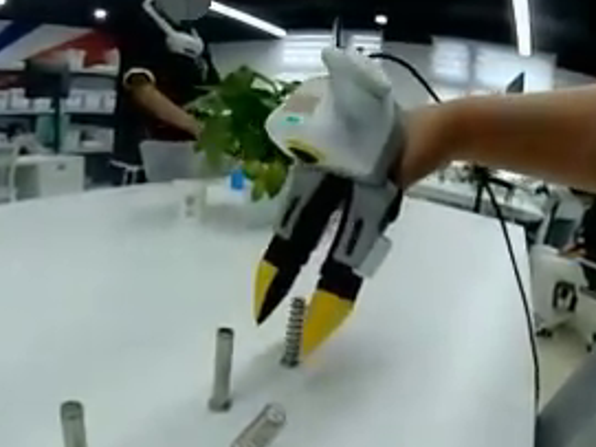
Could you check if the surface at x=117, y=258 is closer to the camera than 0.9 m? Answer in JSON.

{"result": true}

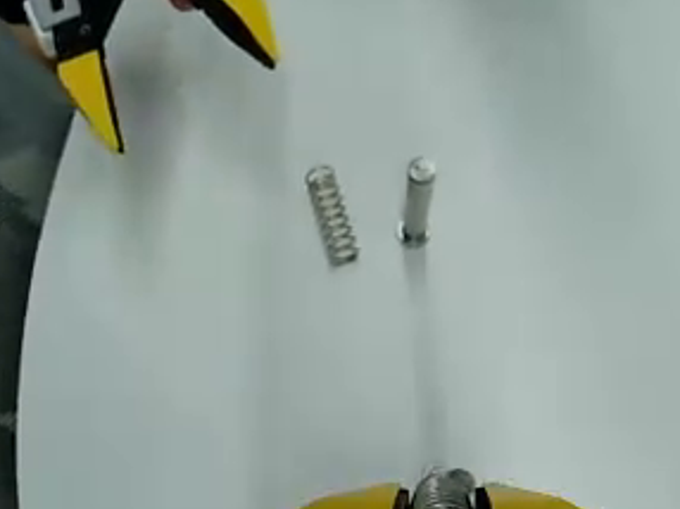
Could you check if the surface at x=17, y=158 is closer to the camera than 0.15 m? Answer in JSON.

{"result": false}

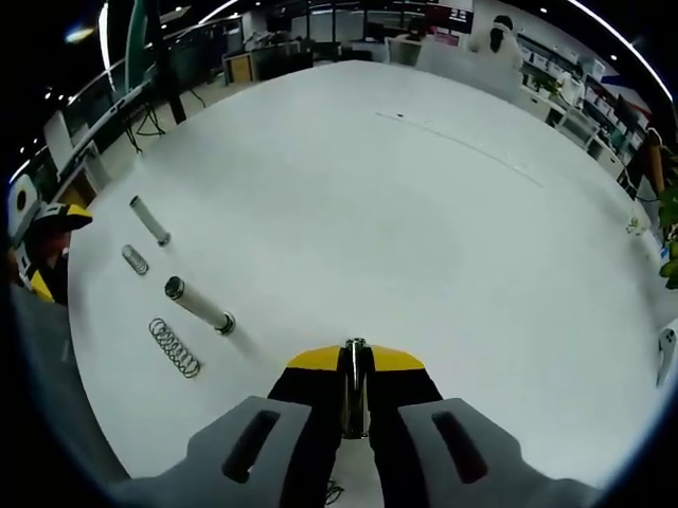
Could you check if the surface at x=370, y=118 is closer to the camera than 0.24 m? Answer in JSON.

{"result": false}

